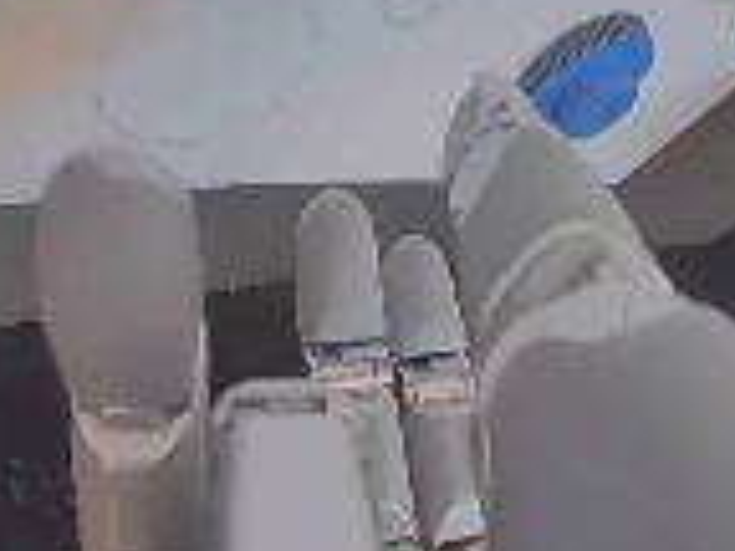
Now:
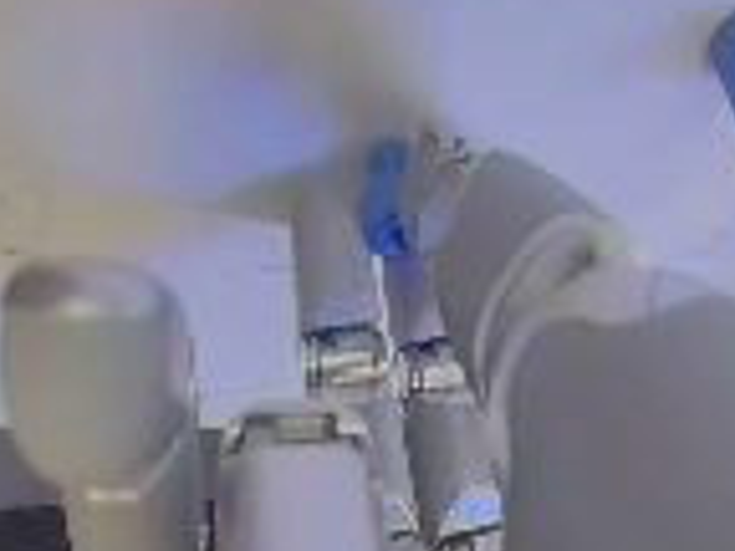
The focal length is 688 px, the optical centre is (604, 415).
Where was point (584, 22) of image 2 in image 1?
out of view
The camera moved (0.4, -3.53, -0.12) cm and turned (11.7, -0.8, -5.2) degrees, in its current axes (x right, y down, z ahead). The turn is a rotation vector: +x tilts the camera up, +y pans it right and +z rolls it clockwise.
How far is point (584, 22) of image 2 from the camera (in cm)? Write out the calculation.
Match in image 1: out of view, so can't triangulate
Estimated depth ≈ 12.7 cm
